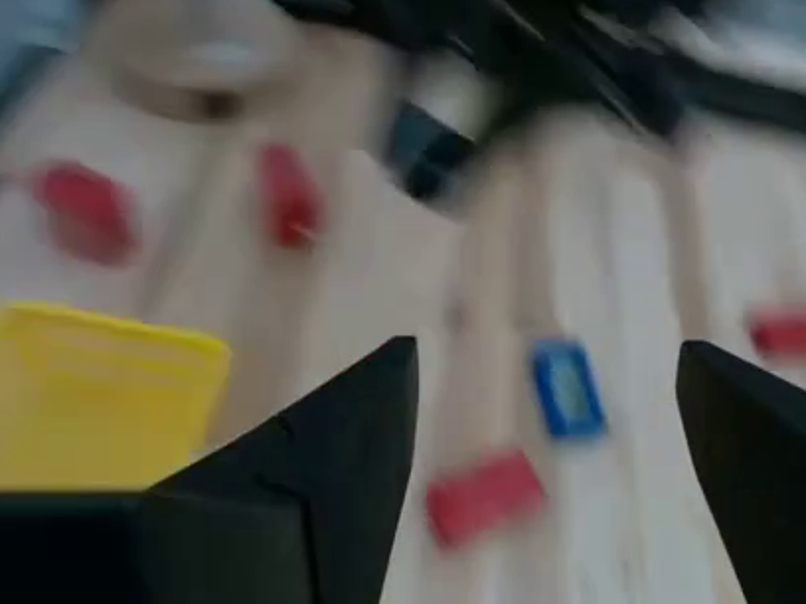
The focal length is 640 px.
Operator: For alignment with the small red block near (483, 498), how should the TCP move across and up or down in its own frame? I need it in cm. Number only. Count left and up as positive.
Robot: (1.4, -19.6)
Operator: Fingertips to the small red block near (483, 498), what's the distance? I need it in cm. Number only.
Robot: 27.5
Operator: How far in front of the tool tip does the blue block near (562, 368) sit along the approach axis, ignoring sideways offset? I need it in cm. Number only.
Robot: 27.7
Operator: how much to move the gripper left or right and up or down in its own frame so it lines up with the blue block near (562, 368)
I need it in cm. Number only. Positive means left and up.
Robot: (-3.7, -16.3)
